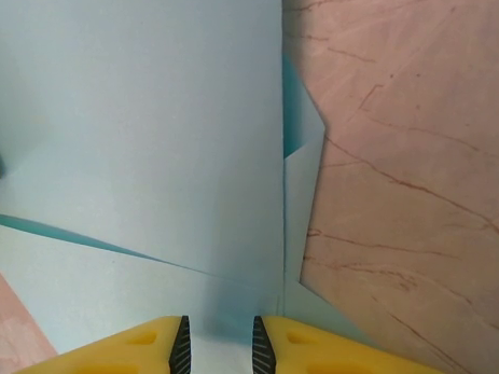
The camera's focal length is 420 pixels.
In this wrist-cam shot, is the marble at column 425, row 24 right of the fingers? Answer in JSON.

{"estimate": true}

